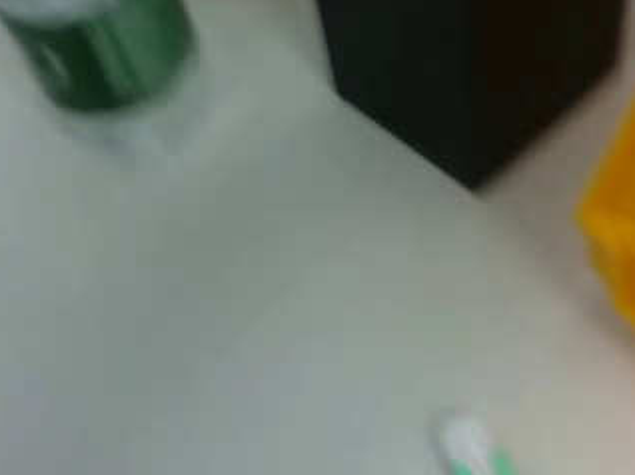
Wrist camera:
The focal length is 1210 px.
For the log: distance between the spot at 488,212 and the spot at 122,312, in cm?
Roughly 12.2 cm.
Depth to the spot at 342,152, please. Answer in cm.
Roughly 41.0 cm.
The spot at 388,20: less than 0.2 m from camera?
No.
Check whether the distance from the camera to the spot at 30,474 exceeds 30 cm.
Yes.
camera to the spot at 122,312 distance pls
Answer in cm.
Roughly 39.1 cm.
